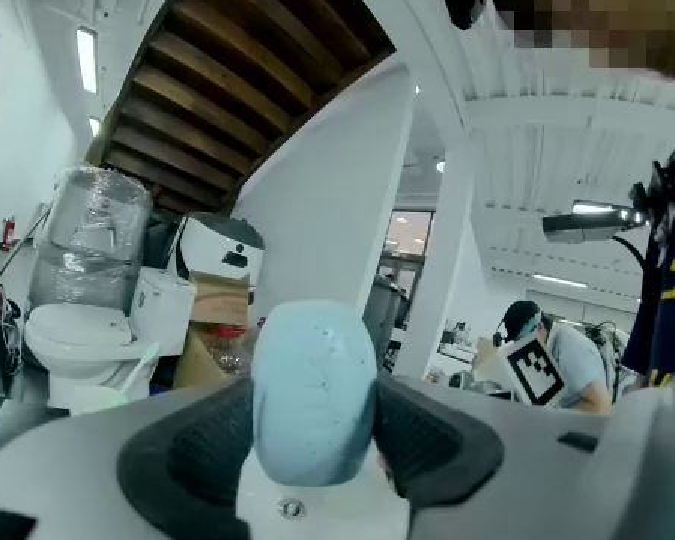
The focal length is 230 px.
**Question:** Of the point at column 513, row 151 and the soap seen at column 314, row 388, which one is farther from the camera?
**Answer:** the point at column 513, row 151

